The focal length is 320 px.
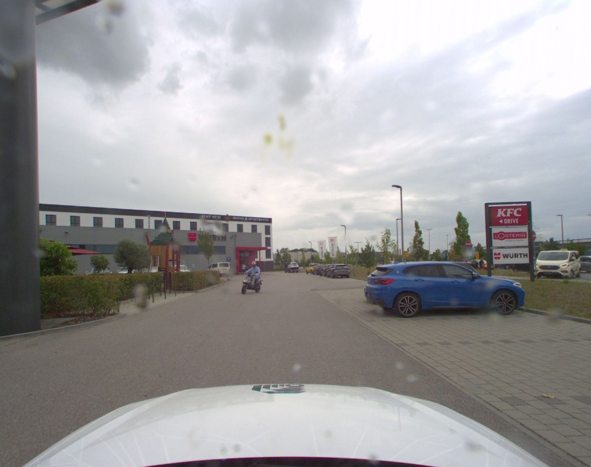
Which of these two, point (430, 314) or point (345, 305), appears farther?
point (345, 305)

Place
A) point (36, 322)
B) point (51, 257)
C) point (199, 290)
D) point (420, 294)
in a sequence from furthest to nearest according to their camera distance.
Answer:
point (199, 290)
point (51, 257)
point (420, 294)
point (36, 322)

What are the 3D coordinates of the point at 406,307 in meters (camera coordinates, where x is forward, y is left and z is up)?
(8.85, -3.02, -2.01)

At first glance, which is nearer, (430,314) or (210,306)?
(430,314)

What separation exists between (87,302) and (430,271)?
9.81 m

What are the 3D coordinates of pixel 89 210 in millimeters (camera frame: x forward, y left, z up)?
(64217, 42966, 4703)

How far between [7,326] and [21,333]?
1.07 ft

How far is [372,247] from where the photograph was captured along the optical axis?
42966mm

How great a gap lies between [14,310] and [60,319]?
1.64 metres

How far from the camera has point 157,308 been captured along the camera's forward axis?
1063 cm

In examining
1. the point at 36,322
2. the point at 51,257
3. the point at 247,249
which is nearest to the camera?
the point at 36,322

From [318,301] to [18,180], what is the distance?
32.7ft

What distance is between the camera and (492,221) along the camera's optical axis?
18525 mm

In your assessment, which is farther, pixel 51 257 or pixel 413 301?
pixel 51 257

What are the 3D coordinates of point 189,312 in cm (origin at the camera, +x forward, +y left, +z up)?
(965, 336, -246)

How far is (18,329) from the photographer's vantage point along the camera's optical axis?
266 inches

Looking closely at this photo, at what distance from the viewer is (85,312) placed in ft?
28.7

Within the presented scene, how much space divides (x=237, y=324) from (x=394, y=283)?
444 centimetres

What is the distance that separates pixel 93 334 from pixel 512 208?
2060cm

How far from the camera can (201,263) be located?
46.5m

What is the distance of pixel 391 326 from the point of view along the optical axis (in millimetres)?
7580

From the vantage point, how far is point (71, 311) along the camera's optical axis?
9376 millimetres

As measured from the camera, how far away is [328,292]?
16678 millimetres
